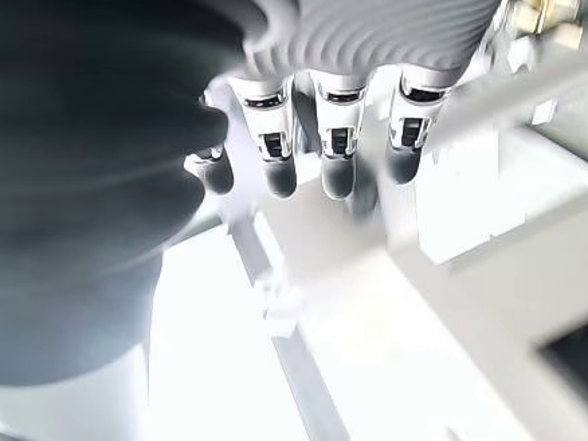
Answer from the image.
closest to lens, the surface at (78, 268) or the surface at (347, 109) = the surface at (78, 268)
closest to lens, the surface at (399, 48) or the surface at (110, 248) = the surface at (110, 248)
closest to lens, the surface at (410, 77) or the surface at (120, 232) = the surface at (120, 232)
